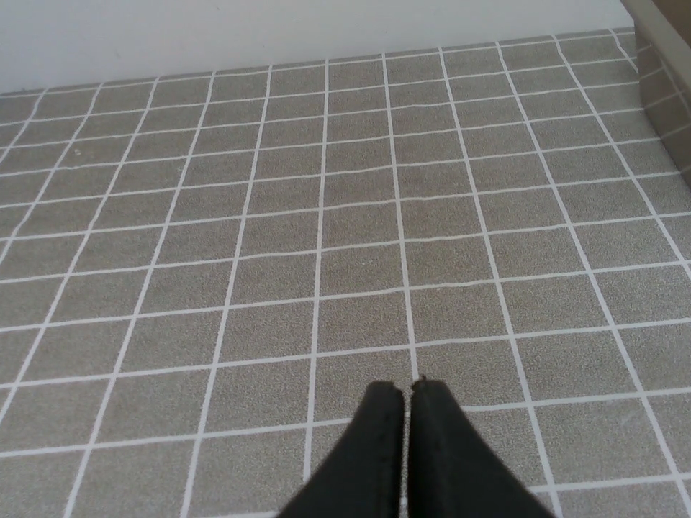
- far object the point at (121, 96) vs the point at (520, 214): The point at (121, 96).
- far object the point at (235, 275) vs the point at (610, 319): The point at (235, 275).
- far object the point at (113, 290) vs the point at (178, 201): The point at (178, 201).
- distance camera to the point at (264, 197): 15.8 in.
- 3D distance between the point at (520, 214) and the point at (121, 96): 13.1 in.
